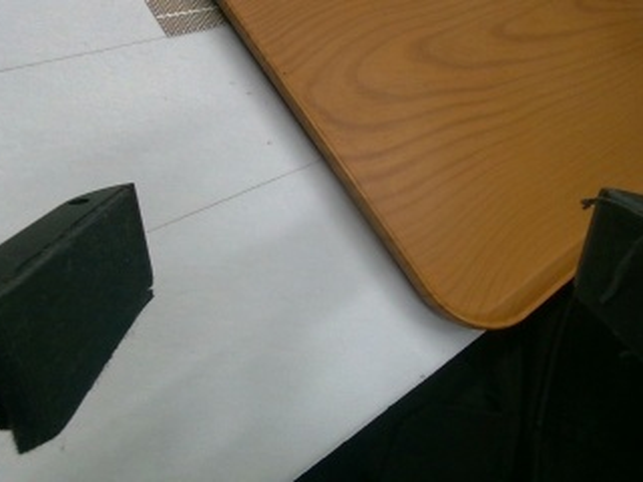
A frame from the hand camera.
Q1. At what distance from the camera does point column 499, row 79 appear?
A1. approximately 26.0 cm

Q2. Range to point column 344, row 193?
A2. approximately 20.3 cm

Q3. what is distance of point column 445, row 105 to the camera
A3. approximately 23.8 cm

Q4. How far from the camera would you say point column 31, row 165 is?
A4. approximately 16.7 cm

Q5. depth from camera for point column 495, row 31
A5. approximately 27.9 cm

